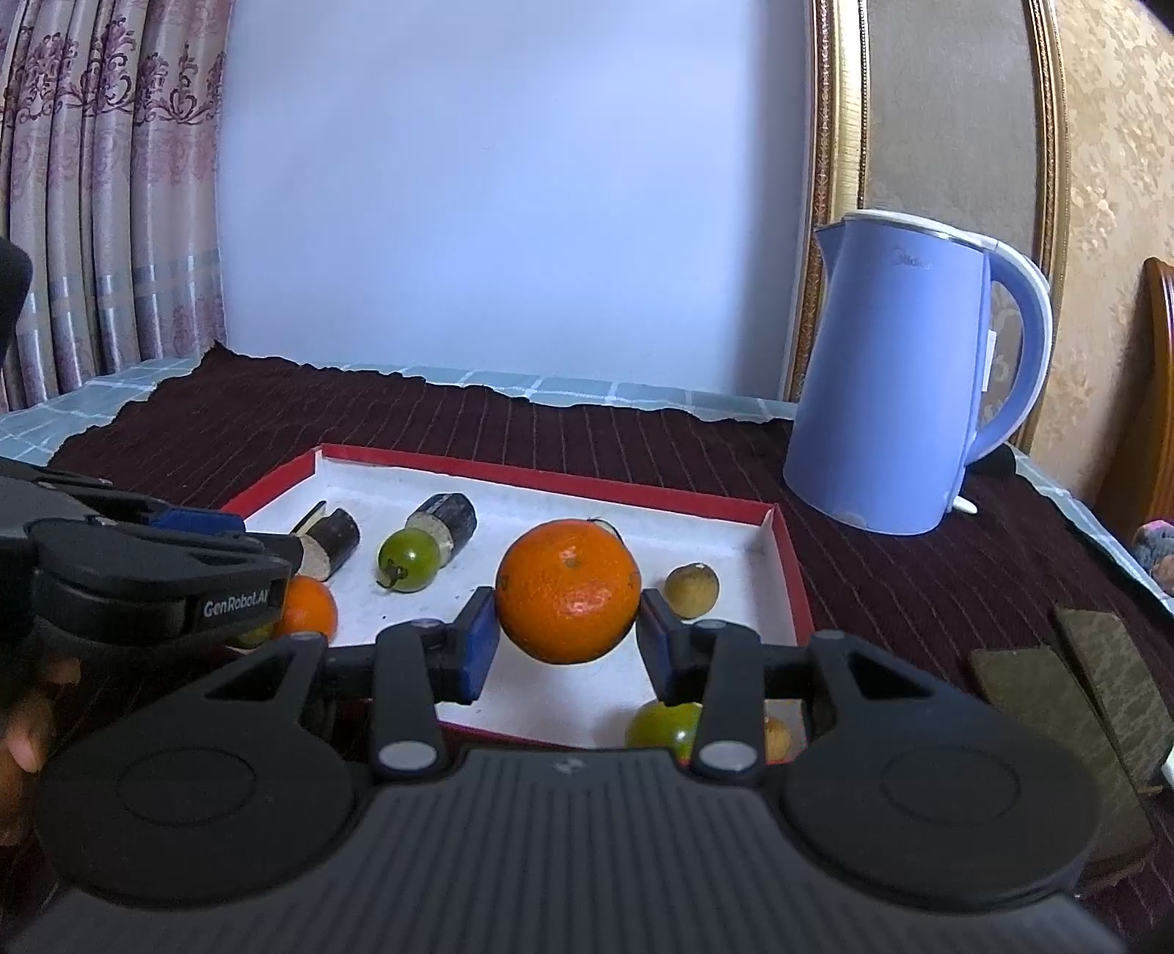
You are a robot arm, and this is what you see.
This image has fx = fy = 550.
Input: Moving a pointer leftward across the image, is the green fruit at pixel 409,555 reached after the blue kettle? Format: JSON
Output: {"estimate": "yes"}
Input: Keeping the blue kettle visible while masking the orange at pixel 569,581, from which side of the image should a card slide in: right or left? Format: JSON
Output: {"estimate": "left"}
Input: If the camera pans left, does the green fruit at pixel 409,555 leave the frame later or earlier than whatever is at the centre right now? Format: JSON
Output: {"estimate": "later"}
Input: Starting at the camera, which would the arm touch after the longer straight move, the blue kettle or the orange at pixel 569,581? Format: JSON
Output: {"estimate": "the blue kettle"}
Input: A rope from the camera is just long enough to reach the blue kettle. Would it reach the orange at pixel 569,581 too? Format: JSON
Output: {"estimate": "yes"}
